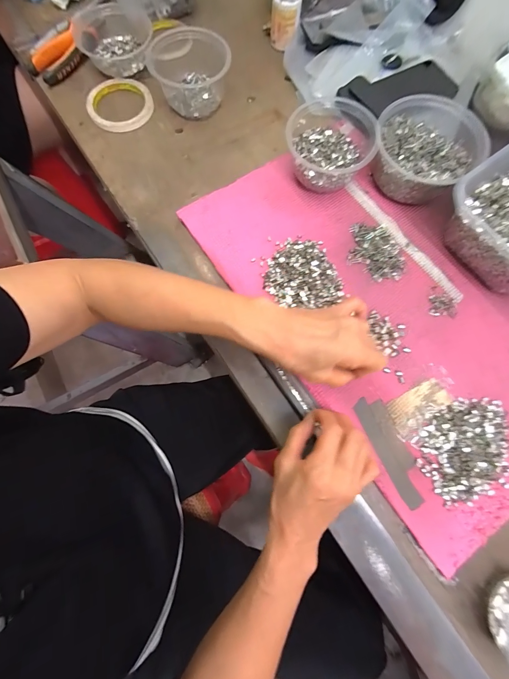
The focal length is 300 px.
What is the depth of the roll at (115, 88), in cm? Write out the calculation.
Endpoints: (85, 106), (154, 106)
True size ~ 10.6 cm
Size in the image = 154 - 85 = 69 px
Distance from the camera = focal length * true size / size in the image = 300 * 10.6 / 69 = 46.1 cm
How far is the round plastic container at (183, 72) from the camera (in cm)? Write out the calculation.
Endpoints: (190, 26), (190, 119)
True size ~ 14.2 cm
Size in the image = 119 - 26 = 93 px
Distance from the camera = focal length * true size / size in the image = 300 * 14.2 / 93 = 45.8 cm
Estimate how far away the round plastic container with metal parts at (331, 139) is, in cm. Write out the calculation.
Endpoints: (331, 97), (331, 192)
True size ~ 12.9 cm
Size in the image = 192 - 97 = 95 px
Distance from the camera = focal length * true size / size in the image = 300 * 12.9 / 95 = 40.7 cm
